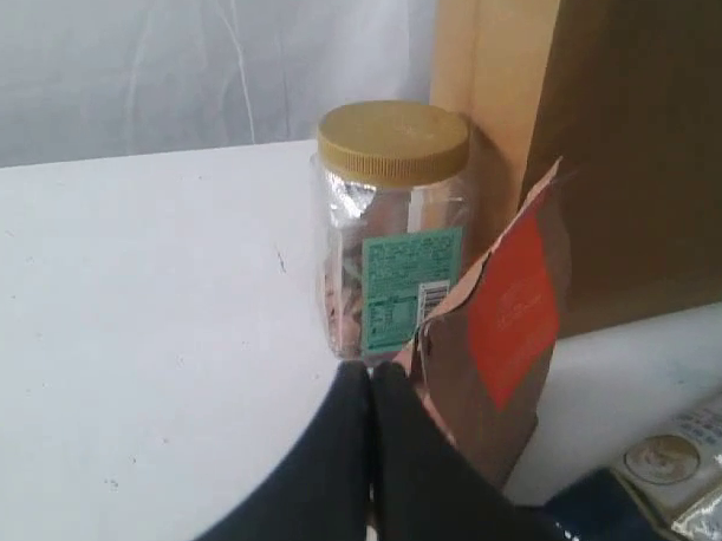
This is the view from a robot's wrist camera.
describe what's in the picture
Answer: A clear jar with a gold-coloured lid stands on a white surface next to a brown pouch with a red-orange patch, with another packet at the lower right, a large brown box-like object behind and a dark gripper in front.
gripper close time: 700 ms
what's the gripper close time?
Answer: 700 ms
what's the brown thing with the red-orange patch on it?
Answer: It looks like a brown pouch or packet.
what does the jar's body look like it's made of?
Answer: It looks like clear plastic.
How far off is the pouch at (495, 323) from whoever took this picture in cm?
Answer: 25.2 centimeters.
